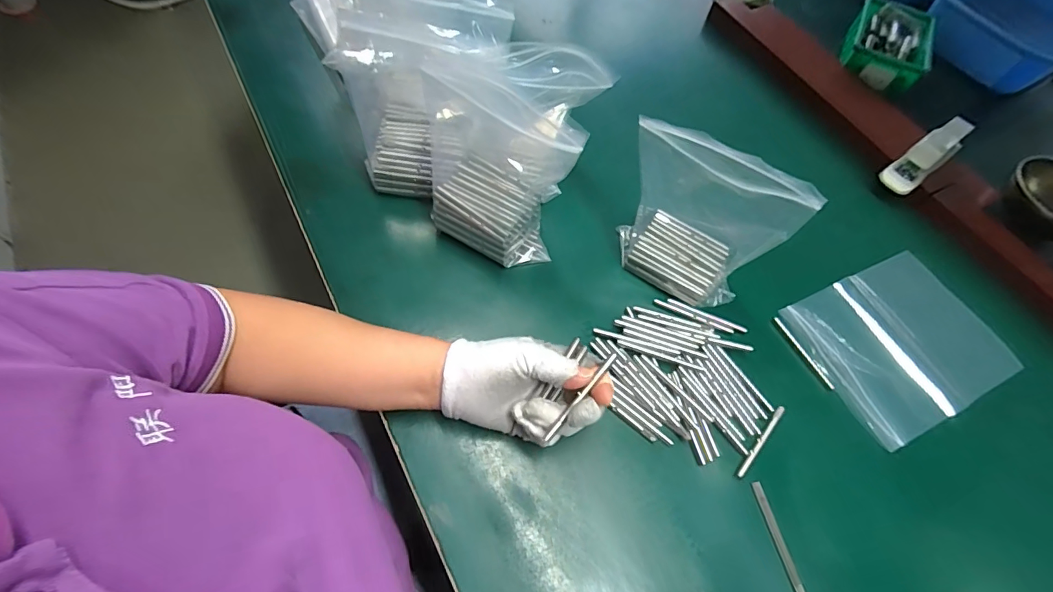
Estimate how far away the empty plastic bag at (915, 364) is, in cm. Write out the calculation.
Opposite edges: (841, 279), (953, 416)
Physical span ≈ 17.5 cm
Apparent span = √((953 - 841)² + (416 - 279)²) = 177 px
Focal length ≈ 470 px
Depth = focal length · physical span / apparent span = 470 · 17.5 / 177 = 46.5 cm
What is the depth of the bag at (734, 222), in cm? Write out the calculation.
Opposite edges: (638, 118), (826, 203)
Physical span ≈ 18.1 cm
Apparent span = √((826 - 638)² + (203 - 118)²) = 206 px
Depth = focal length · physical span / apparent span = 470 · 18.1 / 206 = 41.3 cm
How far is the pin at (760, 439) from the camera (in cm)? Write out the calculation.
Opposite edges: (783, 406), (737, 478)
Physical span ≈ 7.3 cm
Apparent span = √((783 - 737)² + (478 - 406)²) = 85 px
Depth = focal length · physical span / apparent span = 470 · 7.3 / 85 = 40.4 cm
